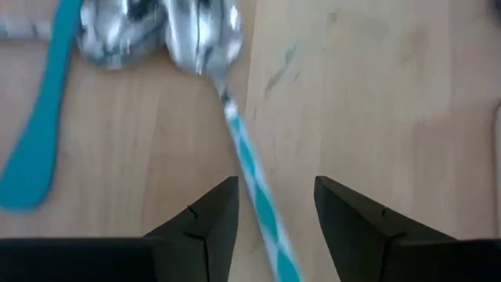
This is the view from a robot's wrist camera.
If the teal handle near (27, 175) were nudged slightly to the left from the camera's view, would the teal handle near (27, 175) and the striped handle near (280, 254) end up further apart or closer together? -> further apart
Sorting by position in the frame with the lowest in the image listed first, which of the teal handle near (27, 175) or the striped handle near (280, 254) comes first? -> the striped handle
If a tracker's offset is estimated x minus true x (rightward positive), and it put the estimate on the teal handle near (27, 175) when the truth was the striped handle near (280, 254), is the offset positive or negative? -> negative
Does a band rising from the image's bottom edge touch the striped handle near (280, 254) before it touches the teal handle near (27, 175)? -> yes
